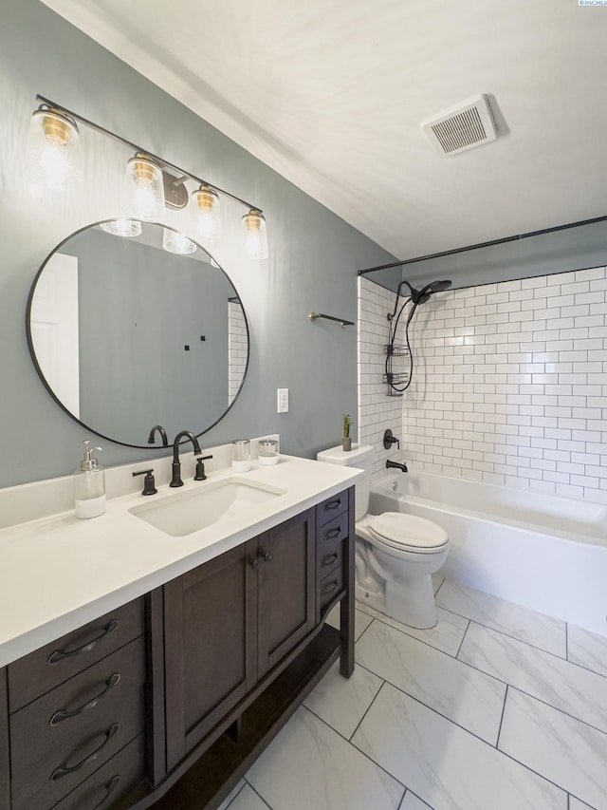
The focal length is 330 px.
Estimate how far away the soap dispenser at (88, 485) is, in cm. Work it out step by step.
Endpoints: (88, 440), (88, 519)
True size ≈ 23.3 cm
Size in the image = 519 − 440 = 79 px
Distance from the camera = focal length × true size / size in the image = 330 × 23.3 / 79 = 97.3 cm
